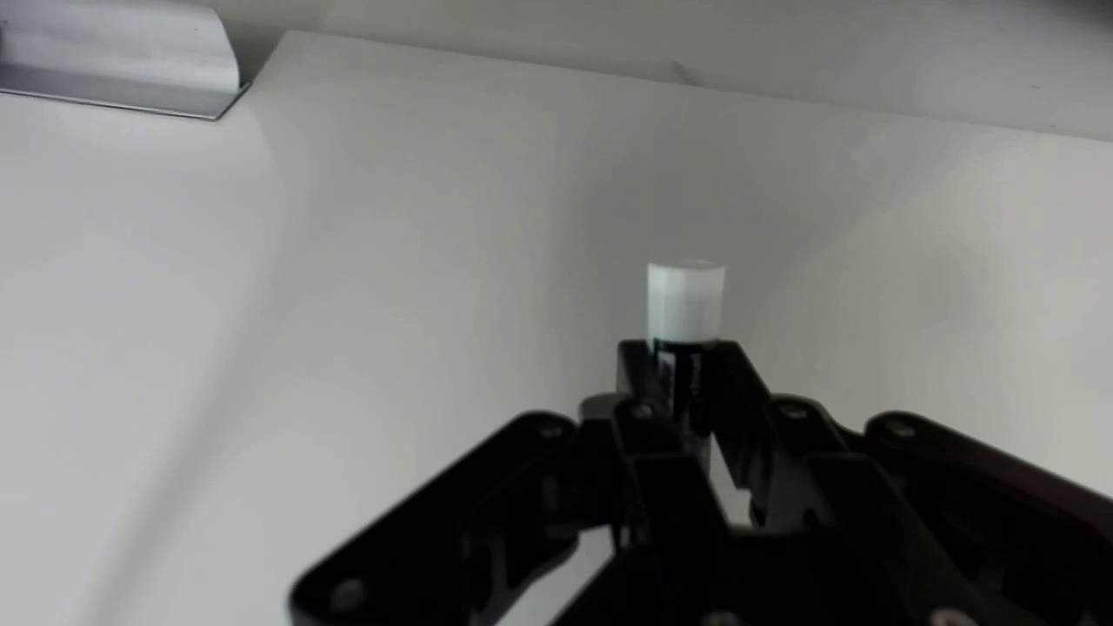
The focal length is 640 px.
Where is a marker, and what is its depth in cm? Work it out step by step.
Position in the image: (685, 283)
Edge pixels: (686, 260), (686, 434)
Span in pixels = 434 - 260 = 174 px
Actual span ≈ 4.3 cm
Depth = focal length · actual span / span in pixels = 640 · 4.3 / 174 = 15.8 cm
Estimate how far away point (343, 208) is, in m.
0.318
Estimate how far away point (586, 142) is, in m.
0.360
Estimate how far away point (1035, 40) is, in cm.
50.2
